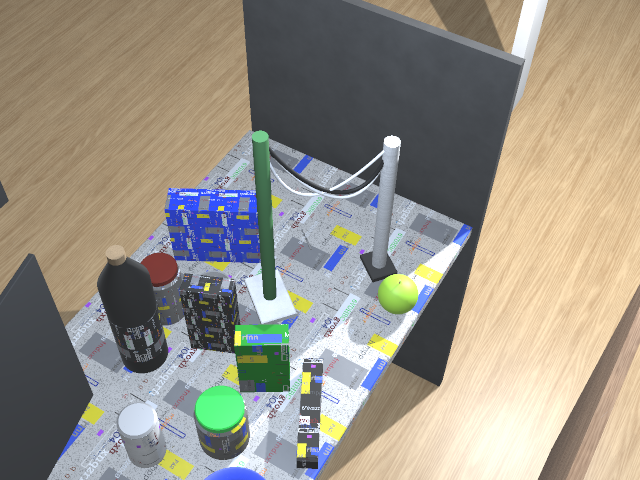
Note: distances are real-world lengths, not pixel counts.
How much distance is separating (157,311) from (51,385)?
295 mm

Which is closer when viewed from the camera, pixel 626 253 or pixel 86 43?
pixel 626 253

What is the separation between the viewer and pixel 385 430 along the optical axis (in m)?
2.262

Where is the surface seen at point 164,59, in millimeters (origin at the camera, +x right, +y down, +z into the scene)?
(-608, -706, 3235)

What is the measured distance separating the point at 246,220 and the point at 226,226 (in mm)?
45

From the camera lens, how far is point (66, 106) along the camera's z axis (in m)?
3.060

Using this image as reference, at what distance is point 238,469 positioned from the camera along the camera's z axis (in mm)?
1406

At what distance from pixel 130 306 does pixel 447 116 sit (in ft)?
2.333

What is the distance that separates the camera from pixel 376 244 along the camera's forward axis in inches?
63.97

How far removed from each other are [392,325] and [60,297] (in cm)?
130.6

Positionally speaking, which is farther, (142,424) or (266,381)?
(266,381)

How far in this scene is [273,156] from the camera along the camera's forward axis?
1336 mm

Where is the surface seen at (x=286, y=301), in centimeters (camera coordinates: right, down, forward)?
(-6.6, 12.1, 162.6)

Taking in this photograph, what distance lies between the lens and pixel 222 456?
1416 mm

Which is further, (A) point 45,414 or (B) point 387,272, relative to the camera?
(B) point 387,272

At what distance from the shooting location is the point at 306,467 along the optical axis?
1.422 metres

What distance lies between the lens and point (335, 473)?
2.183 metres

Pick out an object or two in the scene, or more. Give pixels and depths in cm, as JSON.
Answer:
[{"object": "jar", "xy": [222, 422], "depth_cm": 135.3}, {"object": "bottle", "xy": [132, 312], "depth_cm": 138.5}]
